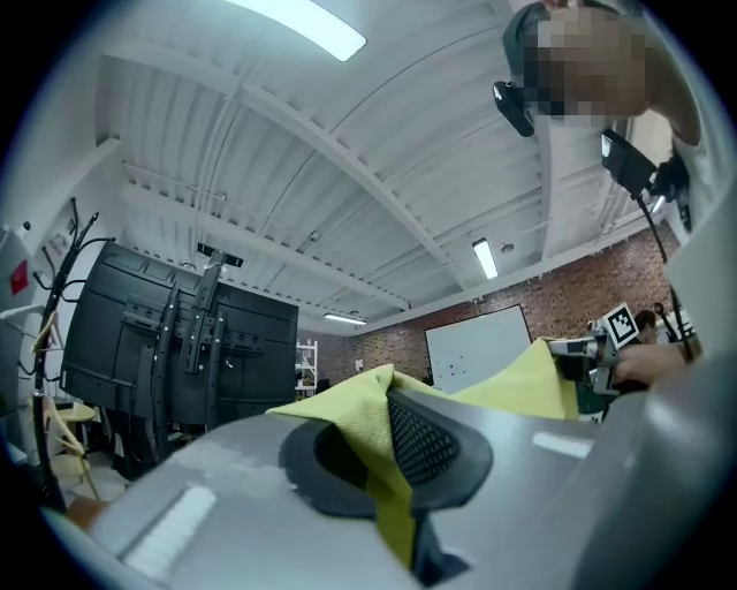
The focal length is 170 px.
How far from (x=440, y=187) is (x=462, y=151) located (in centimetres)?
43.4

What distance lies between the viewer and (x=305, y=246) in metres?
2.32

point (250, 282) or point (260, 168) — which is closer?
point (260, 168)

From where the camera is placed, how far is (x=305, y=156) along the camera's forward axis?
1244 millimetres

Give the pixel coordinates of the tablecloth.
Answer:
[356,431]

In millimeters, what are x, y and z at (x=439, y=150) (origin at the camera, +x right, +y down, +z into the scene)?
(616, -1351, 1244)

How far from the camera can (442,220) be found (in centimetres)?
204.3

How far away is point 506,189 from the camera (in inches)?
60.92

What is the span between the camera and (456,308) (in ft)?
11.64

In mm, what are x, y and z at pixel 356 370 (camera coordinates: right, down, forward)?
(-445, 2109, 4870)

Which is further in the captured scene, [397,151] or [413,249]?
[413,249]

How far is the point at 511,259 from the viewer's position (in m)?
2.81

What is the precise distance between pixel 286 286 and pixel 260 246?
136.4 cm

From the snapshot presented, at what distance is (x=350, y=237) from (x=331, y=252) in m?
0.42

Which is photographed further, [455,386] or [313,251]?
[313,251]

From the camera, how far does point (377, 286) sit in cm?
354.1

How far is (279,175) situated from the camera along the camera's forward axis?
1.37m

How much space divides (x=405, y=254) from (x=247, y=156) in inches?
92.41
